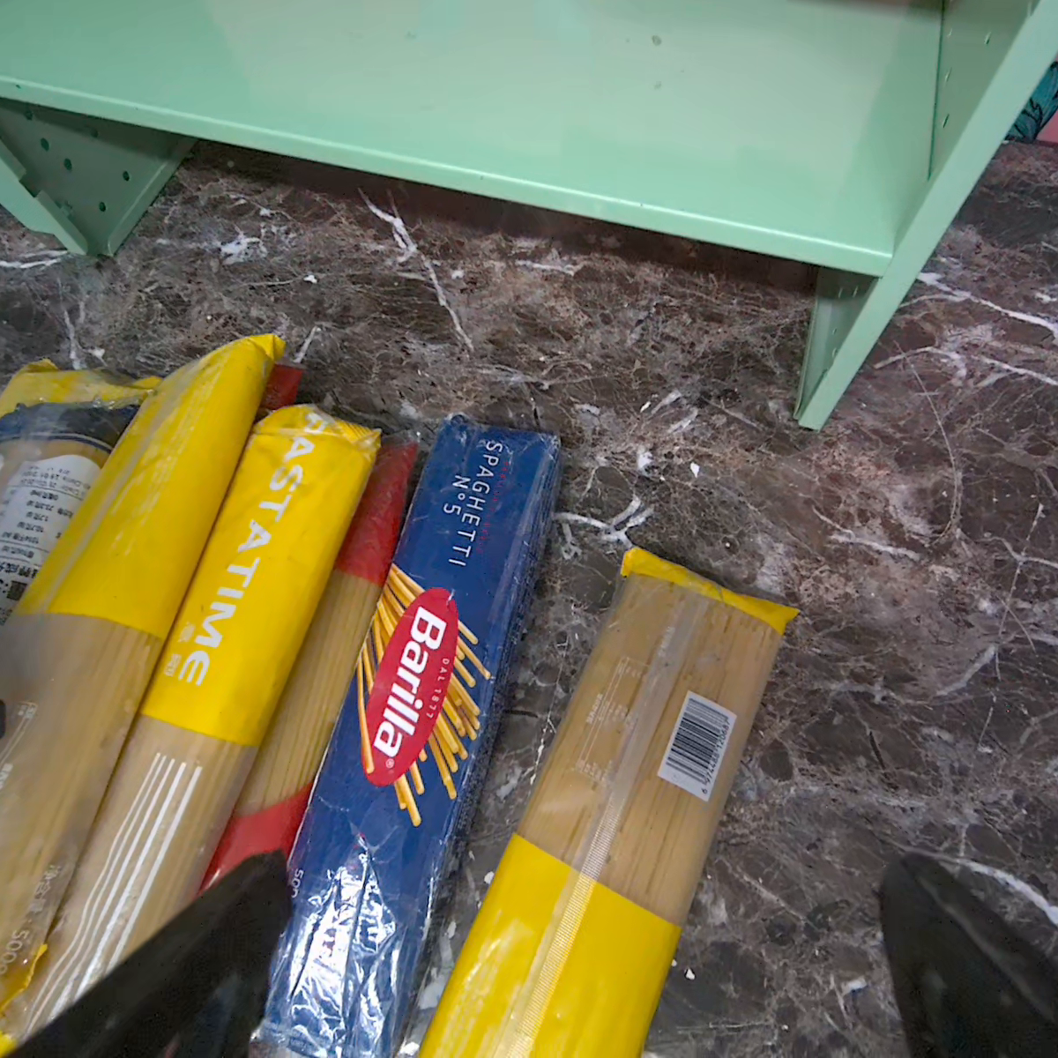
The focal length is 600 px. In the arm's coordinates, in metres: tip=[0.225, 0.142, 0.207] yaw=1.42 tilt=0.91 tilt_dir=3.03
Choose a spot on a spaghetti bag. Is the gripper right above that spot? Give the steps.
Spaghetti bag: pixel (556, 982)
Going straight down, the gripper lands at: (594, 861)
Offset right in the image ~ -0.015 m
Offset up in the image ~ -0.041 m
Image right, in the arm's axes = (cos(yaw), sin(yaw)) = (cos(1.42), sin(1.42)) = (0.150, 0.989)
Image up, in the arm's axes = (-sin(yaw), cos(yaw)) = (-0.989, 0.150)
Move = offset right * image right + offset up * image up = -0.015 * (0.150, 0.989) + (-0.041) * (-0.989, 0.150) = (0.038, -0.021) m
New position = tip + move = (0.225, 0.142) + (0.038, -0.021) = (0.263, 0.121) m
Length of the move = sqrt(0.038**2 + (-0.021)**2) = 0.043 m
Lined up (within 0.02 m)? 0.043 >= 0.02, so no
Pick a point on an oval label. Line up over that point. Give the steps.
Oval label: pixel (415, 670)
Going straight down, the gripper lands at: (594, 861)
Offset right in the image ~ -0.079 m
Offset up in the image ~ 0.071 m
Image right, in the arm's axes = (cos(yaw), sin(yaw)) = (cos(1.42), sin(1.42)) = (0.150, 0.989)
Image up, in the arm's axes = (-sin(yaw), cos(yaw)) = (-0.989, 0.150)
Move = offset right * image right + offset up * image up = -0.079 * (0.150, 0.989) + 0.071 * (-0.989, 0.150) = (-0.082, -0.067) m
New position = tip + move = (0.225, 0.142) + (-0.082, -0.067) = (0.143, 0.075) m
Length of the move = sqrt((-0.082)**2 + (-0.067)**2) = 0.106 m
Lined up before the move (within 0.02 m)? 0.106 >= 0.02, so no
